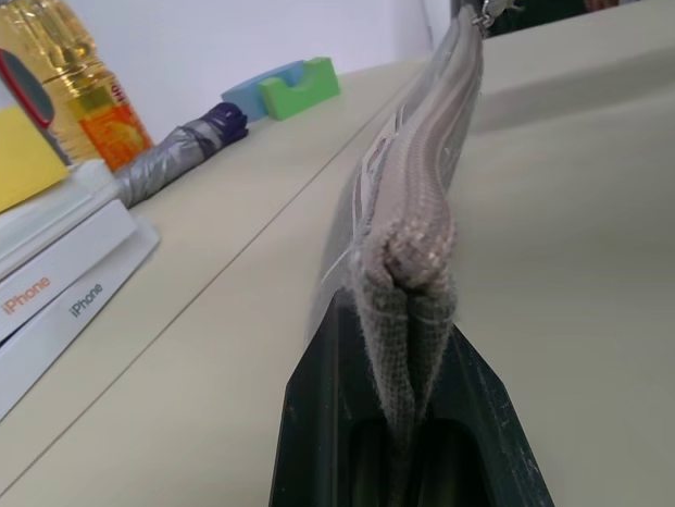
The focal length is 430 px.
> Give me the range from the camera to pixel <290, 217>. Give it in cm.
32.0 cm.
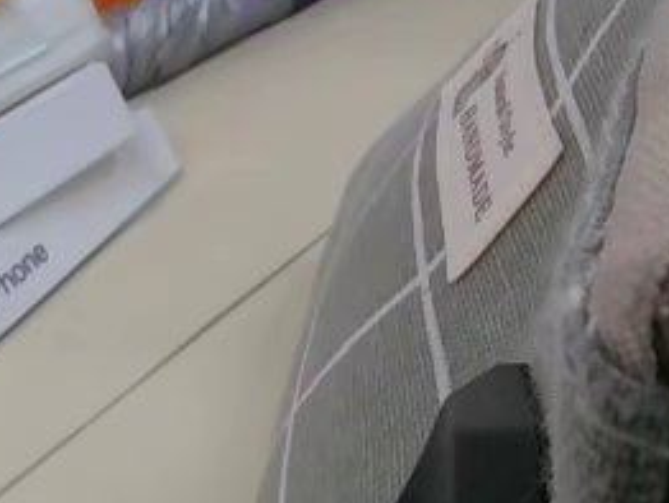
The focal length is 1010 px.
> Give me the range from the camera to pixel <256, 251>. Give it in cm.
31.1 cm.
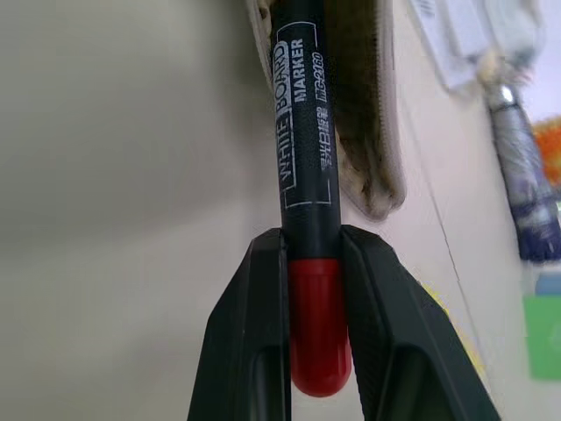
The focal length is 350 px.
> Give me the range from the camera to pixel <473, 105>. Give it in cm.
41.8 cm.
